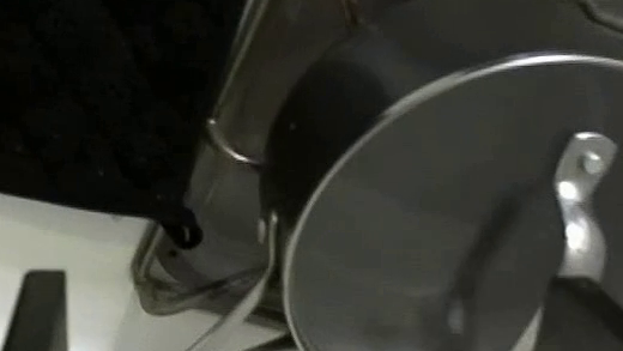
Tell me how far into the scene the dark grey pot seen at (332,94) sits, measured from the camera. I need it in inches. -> 13.8
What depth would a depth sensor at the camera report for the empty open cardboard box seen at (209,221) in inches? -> no empty open cardboard box in this image
